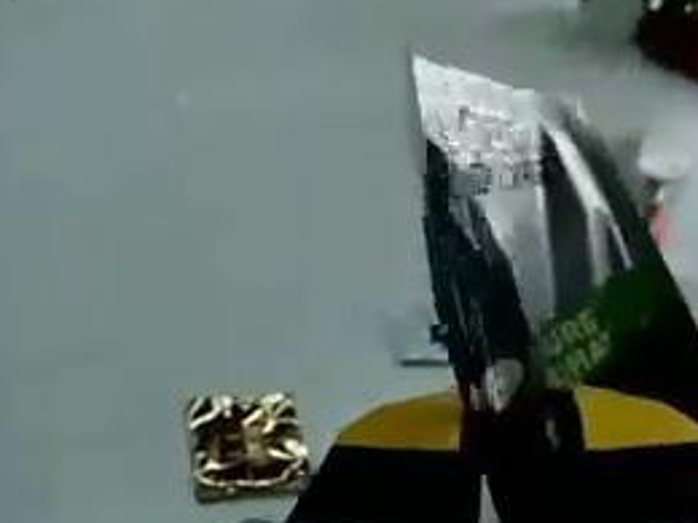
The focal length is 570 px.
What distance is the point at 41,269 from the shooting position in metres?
0.368

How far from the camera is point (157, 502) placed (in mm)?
262

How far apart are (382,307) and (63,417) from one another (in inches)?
8.72

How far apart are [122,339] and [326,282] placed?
147 mm

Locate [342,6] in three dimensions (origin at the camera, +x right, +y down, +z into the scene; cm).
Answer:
(-2.6, -43.1, 91.4)

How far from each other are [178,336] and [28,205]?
0.192 meters

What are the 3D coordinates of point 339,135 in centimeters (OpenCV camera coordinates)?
(-1.1, -12.4, 55.9)

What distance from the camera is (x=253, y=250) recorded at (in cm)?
41.4

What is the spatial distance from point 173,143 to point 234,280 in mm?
188

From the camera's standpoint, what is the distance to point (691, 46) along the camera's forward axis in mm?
887

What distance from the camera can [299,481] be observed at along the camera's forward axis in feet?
0.923

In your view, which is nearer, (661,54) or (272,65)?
(272,65)

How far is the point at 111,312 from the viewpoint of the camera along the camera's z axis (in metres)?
0.352

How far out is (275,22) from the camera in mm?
799

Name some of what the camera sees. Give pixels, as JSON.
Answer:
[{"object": "tube", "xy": [532, 266]}]

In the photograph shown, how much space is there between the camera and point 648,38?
1.001m

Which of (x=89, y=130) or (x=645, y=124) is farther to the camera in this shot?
(x=645, y=124)

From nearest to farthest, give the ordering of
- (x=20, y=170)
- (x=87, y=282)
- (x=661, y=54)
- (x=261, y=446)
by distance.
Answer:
(x=261, y=446) < (x=87, y=282) < (x=20, y=170) < (x=661, y=54)
